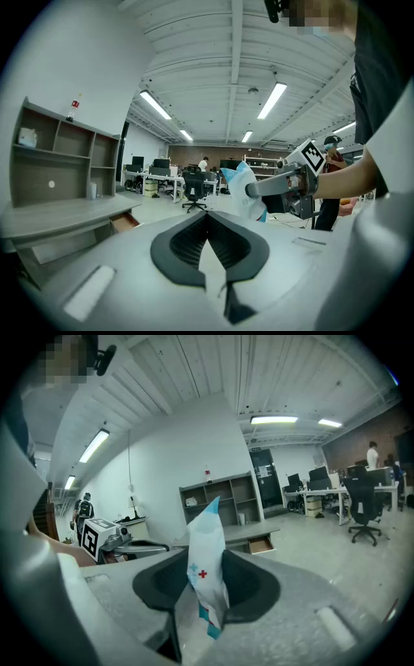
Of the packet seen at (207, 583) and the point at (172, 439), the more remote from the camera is the point at (172, 439).
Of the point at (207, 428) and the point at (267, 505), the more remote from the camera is the point at (267, 505).
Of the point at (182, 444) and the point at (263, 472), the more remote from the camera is the point at (263, 472).
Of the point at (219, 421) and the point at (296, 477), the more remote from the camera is the point at (296, 477).
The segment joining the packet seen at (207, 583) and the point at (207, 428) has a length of 5.2 feet.
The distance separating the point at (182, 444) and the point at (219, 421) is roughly 2.1 feet.
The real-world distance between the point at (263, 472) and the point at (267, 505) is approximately 4.4 feet.
